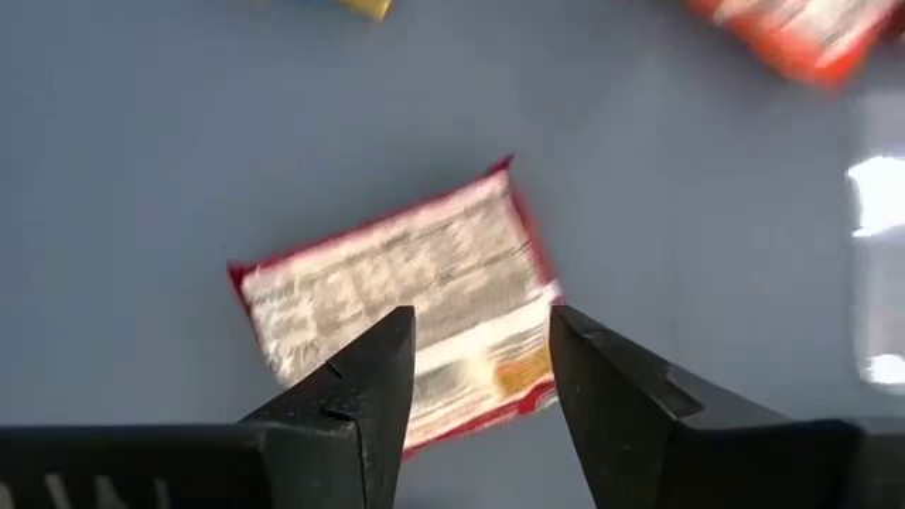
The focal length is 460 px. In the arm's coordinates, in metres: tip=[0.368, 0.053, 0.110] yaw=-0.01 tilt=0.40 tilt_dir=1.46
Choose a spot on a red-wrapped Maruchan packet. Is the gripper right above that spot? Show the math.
Red-wrapped Maruchan packet: pixel (447, 256)
Where the gripper would land: (465, 302)
Offset right in the image ≈ -0.007 m
Offset up in the image ≈ 0.019 m
Image right, in the arm's axes = (cos(yaw), sin(yaw)) = (cos(-0.01), sin(-0.01)) = (1.000, -0.010)
Image up, in the arm's axes = (-sin(yaw), cos(yaw)) = (0.010, 1.000)
Move = offset right × image right + offset up × image up = -0.007 × (1.000, -0.010) + 0.019 × (0.010, 1.000) = (-0.007, 0.019) m
Target = tip + move = (0.368, 0.053) + (-0.007, 0.019) = (0.361, 0.072) m
Length of the move = √((-0.007)² + 0.019²) = 0.02025 m
Lined up (within 0.02 m)? 0.02025 ≥ 0.02, so no
